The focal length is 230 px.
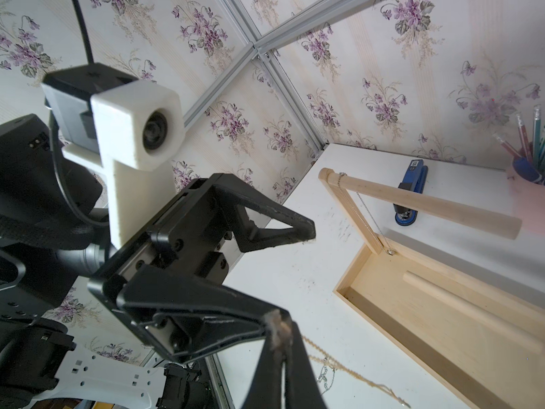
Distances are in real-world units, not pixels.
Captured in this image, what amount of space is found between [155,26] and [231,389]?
2.763ft

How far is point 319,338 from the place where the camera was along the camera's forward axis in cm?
47.8

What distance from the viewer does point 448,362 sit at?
0.338 meters

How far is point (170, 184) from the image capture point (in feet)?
0.532

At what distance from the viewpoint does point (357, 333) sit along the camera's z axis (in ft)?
1.442

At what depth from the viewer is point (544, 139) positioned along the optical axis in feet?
1.031

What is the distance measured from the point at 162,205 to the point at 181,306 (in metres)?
0.075

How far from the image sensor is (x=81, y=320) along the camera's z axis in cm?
68.7

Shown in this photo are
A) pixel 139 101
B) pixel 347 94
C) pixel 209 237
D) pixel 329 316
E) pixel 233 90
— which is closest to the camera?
pixel 139 101

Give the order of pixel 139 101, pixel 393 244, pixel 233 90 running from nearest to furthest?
pixel 139 101
pixel 393 244
pixel 233 90

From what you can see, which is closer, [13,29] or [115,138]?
[115,138]

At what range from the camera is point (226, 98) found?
0.714 metres

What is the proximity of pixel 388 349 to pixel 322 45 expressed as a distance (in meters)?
0.626

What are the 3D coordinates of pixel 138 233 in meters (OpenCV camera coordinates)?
(-0.083, 0.016, 0.145)

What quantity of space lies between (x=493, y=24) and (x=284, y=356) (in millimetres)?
490

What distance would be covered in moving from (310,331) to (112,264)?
46.7 cm

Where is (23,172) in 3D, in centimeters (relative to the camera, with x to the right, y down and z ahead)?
(-14.7, -1.8, 14.0)

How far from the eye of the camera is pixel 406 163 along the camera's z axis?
581 mm

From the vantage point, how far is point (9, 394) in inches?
12.05

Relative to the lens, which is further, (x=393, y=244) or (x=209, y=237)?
(x=393, y=244)

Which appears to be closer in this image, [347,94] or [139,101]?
[139,101]

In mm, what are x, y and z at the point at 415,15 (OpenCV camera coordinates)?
(241, -298, 378)

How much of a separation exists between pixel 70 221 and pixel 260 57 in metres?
0.695
